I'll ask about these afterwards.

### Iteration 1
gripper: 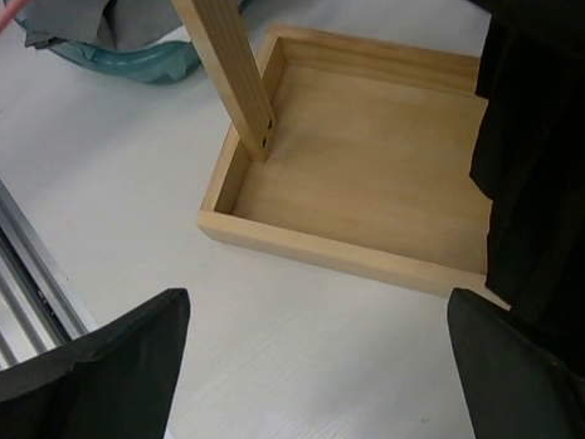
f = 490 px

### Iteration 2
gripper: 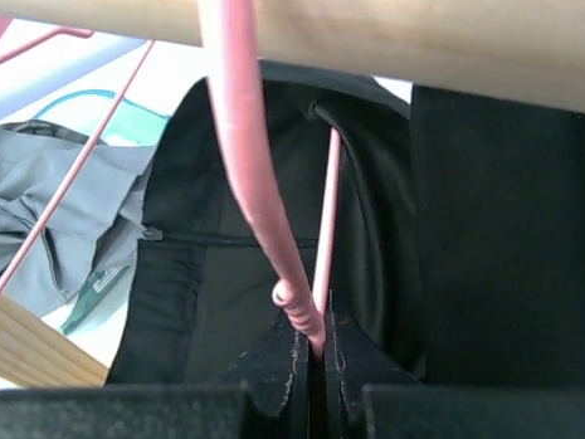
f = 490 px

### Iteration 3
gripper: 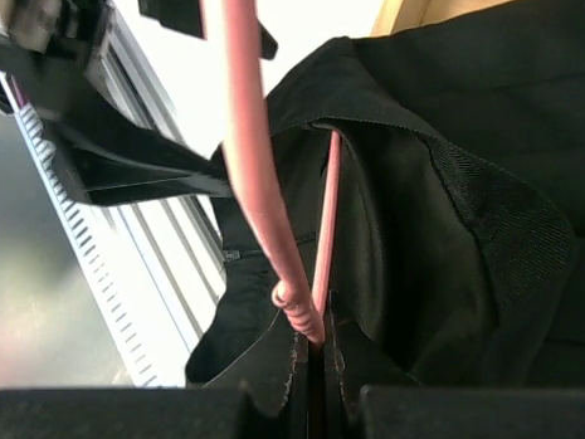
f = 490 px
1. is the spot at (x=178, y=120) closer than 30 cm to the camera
no
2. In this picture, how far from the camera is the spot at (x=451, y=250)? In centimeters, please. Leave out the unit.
25.7
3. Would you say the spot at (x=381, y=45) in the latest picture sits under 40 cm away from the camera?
yes
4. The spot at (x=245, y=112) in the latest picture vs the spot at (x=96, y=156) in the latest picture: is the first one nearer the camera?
yes
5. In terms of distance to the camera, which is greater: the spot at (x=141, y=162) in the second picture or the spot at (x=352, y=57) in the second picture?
spot at (x=141, y=162) in the second picture
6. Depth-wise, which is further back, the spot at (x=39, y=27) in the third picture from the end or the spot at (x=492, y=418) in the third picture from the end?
spot at (x=39, y=27) in the third picture from the end
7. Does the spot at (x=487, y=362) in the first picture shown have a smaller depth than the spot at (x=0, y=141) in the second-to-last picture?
yes
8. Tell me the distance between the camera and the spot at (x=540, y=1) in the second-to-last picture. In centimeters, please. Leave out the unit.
6.1
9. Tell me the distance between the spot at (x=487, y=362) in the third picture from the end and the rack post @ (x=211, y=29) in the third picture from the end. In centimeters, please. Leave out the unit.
30.6
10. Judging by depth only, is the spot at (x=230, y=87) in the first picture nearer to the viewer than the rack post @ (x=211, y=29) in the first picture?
no
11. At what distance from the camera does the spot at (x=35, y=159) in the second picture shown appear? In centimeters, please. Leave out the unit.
62.1
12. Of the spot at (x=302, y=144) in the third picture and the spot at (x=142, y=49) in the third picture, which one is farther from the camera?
spot at (x=142, y=49) in the third picture
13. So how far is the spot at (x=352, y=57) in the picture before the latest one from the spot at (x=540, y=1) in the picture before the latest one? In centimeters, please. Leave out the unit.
2.7
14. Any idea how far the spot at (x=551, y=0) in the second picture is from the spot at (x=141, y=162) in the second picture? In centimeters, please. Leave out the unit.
60.9
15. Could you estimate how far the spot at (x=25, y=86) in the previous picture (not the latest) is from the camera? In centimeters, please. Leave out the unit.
85.6
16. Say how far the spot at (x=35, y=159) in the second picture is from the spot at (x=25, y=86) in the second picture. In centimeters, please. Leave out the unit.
30.9
